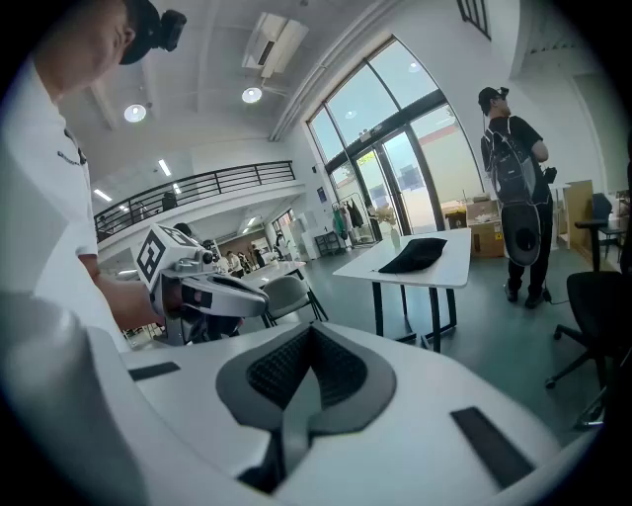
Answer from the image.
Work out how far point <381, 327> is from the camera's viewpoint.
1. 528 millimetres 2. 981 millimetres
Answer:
2
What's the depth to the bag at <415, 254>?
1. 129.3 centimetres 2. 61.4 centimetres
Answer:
2
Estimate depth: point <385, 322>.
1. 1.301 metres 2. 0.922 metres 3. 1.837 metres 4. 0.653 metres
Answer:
1
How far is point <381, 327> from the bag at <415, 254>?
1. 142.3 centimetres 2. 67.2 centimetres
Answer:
2
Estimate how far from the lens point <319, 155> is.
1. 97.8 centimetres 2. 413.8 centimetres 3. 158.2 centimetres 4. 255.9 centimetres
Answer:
2
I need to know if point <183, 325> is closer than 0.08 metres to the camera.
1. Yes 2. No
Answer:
2
